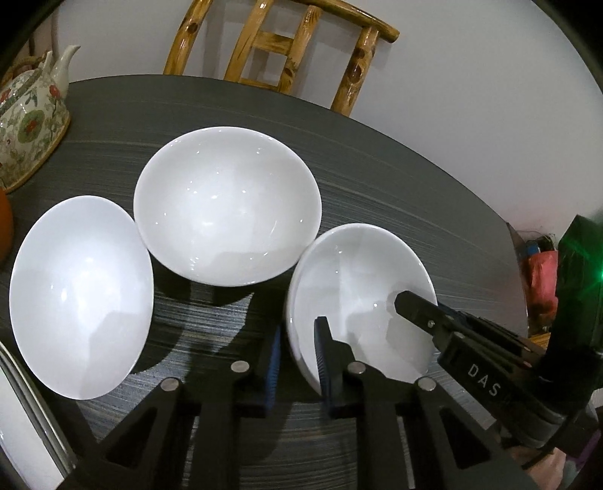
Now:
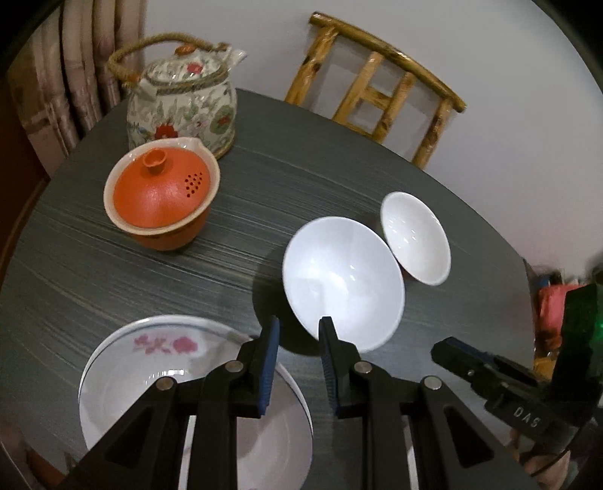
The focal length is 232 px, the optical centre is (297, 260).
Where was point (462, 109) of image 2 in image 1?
[394, 38]
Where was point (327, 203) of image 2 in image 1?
[131, 177]
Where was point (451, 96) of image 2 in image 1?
[376, 23]
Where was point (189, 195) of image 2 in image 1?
out of view
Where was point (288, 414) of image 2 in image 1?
out of view
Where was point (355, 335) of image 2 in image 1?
[96, 373]
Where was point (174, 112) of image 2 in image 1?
out of view
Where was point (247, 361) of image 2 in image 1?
on the gripper
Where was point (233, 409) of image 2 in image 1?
on the gripper
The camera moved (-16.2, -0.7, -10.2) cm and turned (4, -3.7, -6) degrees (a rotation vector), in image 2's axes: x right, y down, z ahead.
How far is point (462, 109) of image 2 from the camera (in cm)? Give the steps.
Match in image 1: (394, 38)
Lens distortion: too large to triangulate
Estimated depth ≈ 35.7 cm
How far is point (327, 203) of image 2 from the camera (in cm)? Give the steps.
Match in image 1: (131, 177)
Lens distortion: too large to triangulate
Estimated depth ≈ 26.8 cm
